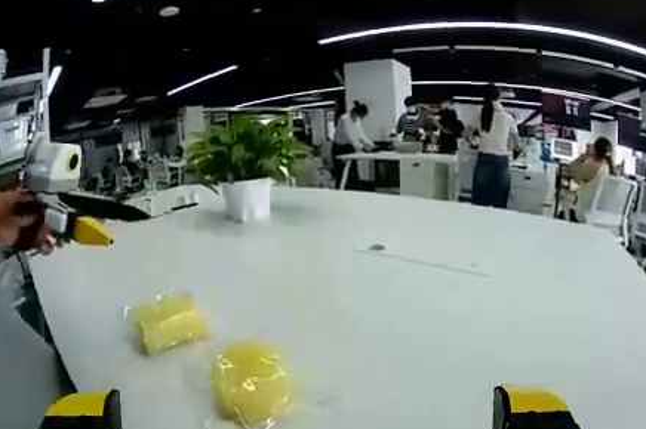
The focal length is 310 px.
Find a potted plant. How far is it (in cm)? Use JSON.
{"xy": [240, 161], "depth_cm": 84.1}
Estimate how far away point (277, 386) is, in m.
0.27
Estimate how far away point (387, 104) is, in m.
4.86
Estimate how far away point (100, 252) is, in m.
0.77
